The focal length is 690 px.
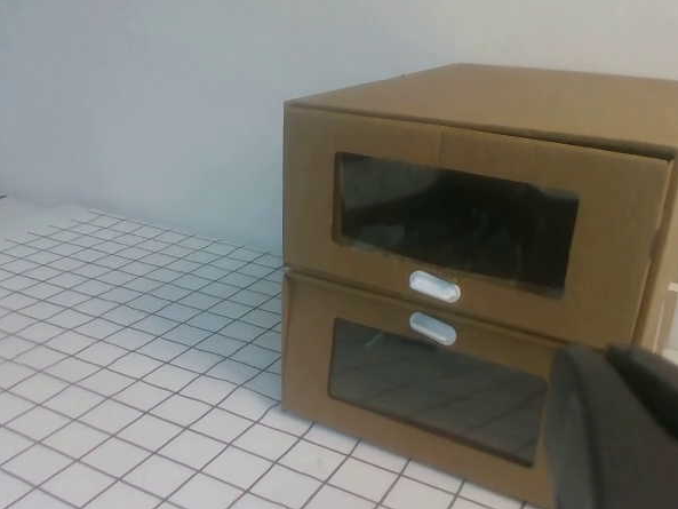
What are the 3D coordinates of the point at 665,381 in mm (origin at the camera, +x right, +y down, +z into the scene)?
(43, 17, 91)

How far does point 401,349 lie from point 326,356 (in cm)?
7.4

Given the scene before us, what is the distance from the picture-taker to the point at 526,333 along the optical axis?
48.0 centimetres

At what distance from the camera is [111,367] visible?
0.706 m

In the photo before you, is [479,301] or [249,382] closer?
[479,301]

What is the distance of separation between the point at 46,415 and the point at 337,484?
0.278 m

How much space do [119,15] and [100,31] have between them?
0.165 feet

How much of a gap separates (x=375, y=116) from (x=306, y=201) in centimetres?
9.0

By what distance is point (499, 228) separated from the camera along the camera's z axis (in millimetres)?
464

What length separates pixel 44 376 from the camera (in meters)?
0.688

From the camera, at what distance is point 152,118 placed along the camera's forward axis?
107.2cm

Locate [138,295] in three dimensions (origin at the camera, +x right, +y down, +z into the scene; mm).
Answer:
(-252, 52, 873)

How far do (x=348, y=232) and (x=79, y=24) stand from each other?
0.769 m

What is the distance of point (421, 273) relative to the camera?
503 millimetres

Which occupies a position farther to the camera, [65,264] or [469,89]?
[65,264]

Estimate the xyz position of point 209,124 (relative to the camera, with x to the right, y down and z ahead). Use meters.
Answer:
(-0.191, -0.193, 1.023)

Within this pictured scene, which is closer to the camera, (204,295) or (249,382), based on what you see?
(249,382)

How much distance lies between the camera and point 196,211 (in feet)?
3.587

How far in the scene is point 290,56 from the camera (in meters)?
0.922

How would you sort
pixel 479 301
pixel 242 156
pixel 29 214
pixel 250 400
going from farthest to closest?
1. pixel 29 214
2. pixel 242 156
3. pixel 250 400
4. pixel 479 301

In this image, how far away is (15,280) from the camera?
0.912 metres

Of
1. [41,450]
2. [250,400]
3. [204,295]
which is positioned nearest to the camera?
[41,450]

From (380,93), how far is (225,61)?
0.460 meters
